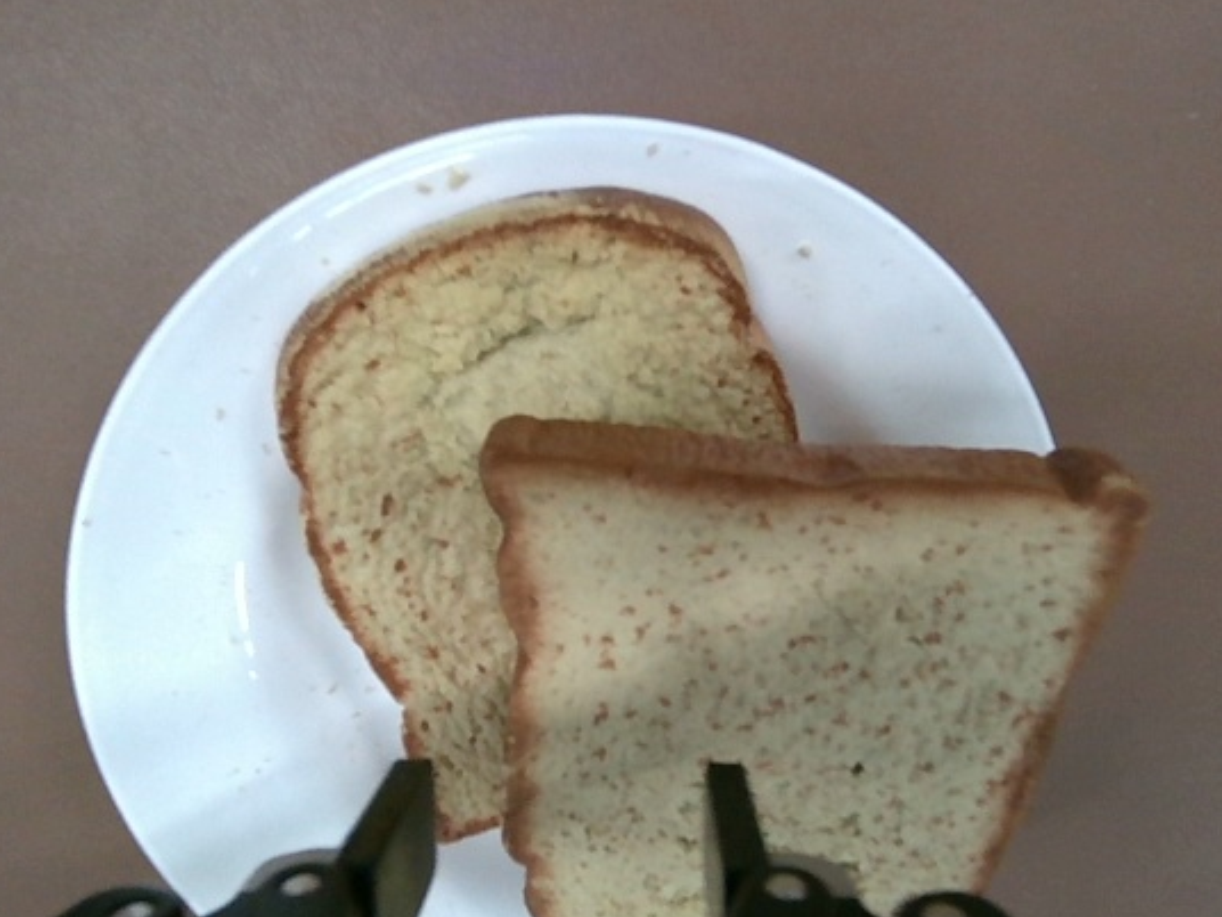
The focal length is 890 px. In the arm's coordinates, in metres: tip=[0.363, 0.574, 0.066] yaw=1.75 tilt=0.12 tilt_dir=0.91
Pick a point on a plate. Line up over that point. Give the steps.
Plate: pixel (172, 605)
Where the gripper would land: (572, 780)
Offset right in the image ≈ -0.085 m
Offset up in the image ≈ 0.030 m
Image right, in the arm's axes = (cos(yaw), sin(yaw)) = (cos(1.75), sin(1.75)) = (-0.178, 0.984)
Image up, in the arm's axes = (-sin(yaw), cos(yaw)) = (-0.984, -0.178)
Move = offset right · image right + offset up · image up = -0.085 · (-0.178, 0.984) + 0.030 · (-0.984, -0.178) = (-0.014, -0.089) m
Goal = tip + move = (0.363, 0.574) + (-0.014, -0.089) = (0.349, 0.485) m
Length of the move = √((-0.014)² + (-0.089)²) = 0.090 m
Lined up to begin with (within 0.02 m)? 0.090 ≥ 0.02, so no
